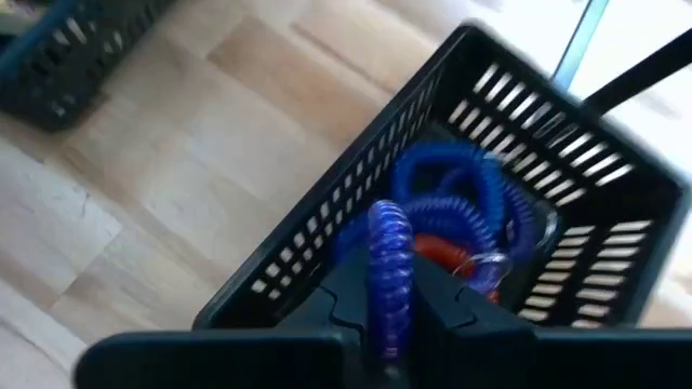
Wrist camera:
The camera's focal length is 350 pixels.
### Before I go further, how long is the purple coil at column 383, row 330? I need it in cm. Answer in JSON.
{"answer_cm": 3.7}

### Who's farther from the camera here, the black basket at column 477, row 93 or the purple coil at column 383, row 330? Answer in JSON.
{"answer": "black basket"}

